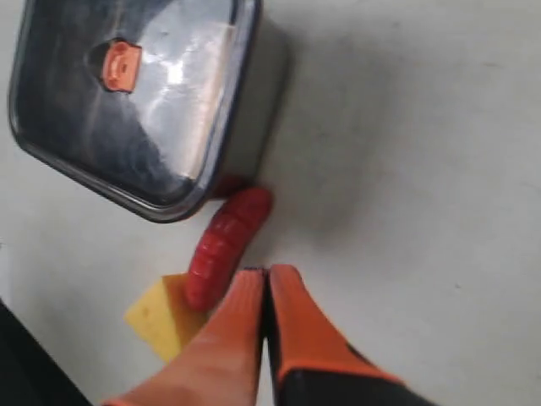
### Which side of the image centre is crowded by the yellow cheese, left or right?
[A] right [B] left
B

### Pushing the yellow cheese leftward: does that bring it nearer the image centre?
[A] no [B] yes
A

